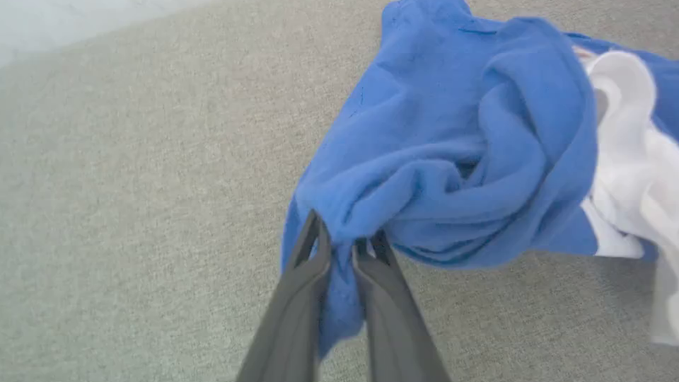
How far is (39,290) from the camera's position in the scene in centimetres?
20.2

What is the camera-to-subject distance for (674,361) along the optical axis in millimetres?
162

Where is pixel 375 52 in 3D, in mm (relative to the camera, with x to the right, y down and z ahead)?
(25, -100, 246)

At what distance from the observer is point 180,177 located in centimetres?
21.8

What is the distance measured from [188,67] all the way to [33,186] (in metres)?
0.129

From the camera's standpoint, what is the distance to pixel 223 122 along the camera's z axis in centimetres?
23.3

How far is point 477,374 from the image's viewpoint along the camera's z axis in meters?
0.166

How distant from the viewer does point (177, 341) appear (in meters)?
0.182

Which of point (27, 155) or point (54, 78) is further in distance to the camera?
point (54, 78)

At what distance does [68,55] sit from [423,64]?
30.3 cm

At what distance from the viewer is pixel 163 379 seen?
0.582 feet

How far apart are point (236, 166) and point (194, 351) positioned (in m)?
0.100

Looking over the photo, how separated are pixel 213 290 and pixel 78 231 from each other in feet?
0.316

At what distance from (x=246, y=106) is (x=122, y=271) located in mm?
122

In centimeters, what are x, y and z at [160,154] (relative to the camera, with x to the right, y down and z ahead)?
(-11.5, -2.3, 22.8)

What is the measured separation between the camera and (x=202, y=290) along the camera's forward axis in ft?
0.622

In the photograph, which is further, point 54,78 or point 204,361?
point 54,78

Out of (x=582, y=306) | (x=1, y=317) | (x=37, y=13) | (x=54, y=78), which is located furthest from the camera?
(x=37, y=13)

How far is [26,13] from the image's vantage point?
384 mm

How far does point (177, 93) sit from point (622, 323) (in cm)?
30.0

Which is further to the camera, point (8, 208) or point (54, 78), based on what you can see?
point (54, 78)

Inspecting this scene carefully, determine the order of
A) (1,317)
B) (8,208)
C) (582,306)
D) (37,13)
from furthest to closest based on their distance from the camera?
(37,13)
(8,208)
(1,317)
(582,306)

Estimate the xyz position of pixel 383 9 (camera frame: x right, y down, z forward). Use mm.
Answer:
(33, -136, 253)
